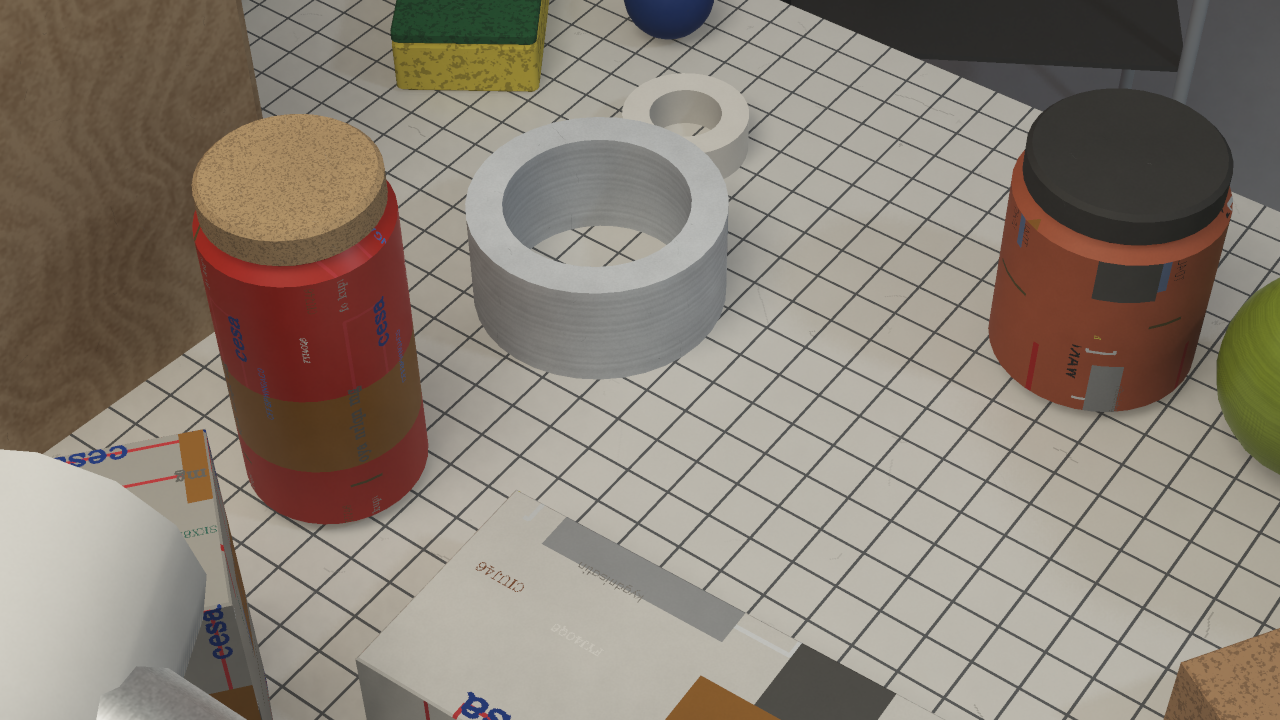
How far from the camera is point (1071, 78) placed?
2119 mm

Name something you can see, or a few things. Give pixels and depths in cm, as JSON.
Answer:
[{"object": "jar", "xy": [1110, 249], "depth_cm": 74.7}]

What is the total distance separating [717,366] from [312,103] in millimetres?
247

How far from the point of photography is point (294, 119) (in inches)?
27.86

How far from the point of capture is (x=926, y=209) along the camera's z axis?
2.932 feet

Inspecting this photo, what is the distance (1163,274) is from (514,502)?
0.249 m

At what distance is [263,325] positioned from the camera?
694 mm

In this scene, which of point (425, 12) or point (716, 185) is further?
point (425, 12)

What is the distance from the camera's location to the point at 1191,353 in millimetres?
804

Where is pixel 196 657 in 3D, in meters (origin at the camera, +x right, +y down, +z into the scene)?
(-0.128, 0.086, 0.597)

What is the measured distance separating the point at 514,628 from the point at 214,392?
19.8 centimetres

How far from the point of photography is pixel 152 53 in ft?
2.442

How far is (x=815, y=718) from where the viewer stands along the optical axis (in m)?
0.667

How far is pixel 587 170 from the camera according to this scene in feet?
2.839

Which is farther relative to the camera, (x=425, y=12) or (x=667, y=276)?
(x=425, y=12)

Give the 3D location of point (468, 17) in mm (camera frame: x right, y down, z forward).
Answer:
(-78, -155, 936)

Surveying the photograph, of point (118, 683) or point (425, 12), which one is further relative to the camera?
point (425, 12)

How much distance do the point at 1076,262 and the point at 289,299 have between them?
0.931 ft
